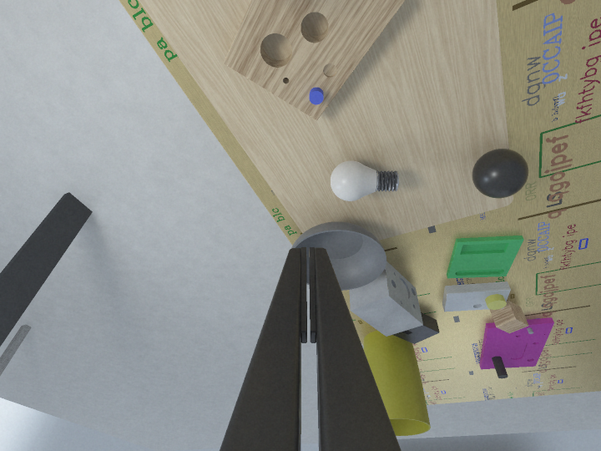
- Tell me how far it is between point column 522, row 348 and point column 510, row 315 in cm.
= 19.6
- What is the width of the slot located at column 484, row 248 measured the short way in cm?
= 2.3
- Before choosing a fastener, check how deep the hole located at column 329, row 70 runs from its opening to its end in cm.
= 0.3
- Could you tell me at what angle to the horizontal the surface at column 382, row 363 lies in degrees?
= 88
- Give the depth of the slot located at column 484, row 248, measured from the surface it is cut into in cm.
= 0.6
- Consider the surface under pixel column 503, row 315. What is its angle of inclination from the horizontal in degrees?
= 90
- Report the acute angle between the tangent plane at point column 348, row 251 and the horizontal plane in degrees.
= 1
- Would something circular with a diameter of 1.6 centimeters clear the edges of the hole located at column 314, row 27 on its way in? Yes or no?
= Yes
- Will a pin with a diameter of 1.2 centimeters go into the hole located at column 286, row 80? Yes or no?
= No
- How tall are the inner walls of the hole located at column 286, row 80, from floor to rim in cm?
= 1.1
